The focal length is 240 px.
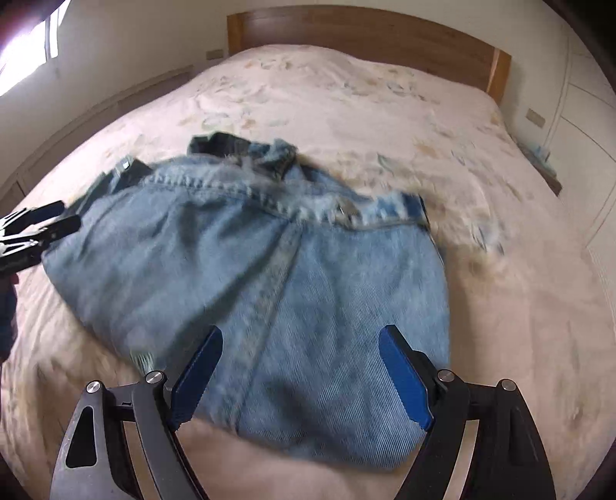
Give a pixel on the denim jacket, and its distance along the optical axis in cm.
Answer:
(239,269), 17.5 cm

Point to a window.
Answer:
(27, 58)

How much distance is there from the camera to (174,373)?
7.0 cm

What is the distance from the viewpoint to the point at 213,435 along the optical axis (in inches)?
4.76

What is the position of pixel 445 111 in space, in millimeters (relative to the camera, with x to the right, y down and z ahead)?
(525, -562, 634)

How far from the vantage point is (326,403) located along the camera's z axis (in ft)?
0.403

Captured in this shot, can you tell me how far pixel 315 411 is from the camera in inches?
4.72

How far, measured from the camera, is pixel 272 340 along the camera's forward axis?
14.2cm

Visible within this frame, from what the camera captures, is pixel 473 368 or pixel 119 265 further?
pixel 119 265

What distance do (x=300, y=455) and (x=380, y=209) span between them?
20.7 cm

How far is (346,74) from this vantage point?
28.94 inches

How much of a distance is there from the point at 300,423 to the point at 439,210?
0.276 metres

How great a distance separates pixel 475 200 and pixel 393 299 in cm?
25.5

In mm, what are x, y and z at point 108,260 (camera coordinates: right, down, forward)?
(-203, -2, 186)

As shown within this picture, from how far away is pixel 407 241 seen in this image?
186 millimetres

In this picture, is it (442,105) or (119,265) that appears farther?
(442,105)

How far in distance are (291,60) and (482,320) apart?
44.47 inches

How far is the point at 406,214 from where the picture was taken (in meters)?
0.194

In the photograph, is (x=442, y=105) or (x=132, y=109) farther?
(x=132, y=109)
